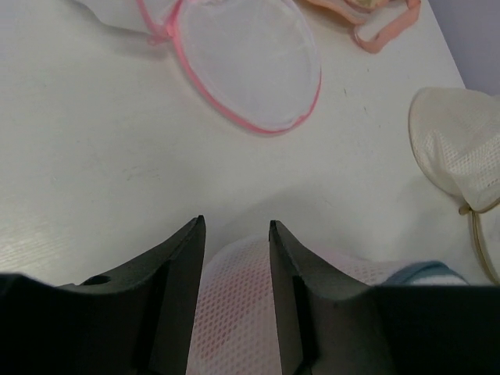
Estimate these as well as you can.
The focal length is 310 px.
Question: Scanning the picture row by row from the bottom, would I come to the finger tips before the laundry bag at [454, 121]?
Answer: Yep

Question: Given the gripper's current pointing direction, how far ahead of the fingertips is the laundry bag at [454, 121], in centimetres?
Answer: 24.0

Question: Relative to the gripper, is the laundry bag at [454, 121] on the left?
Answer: Nope

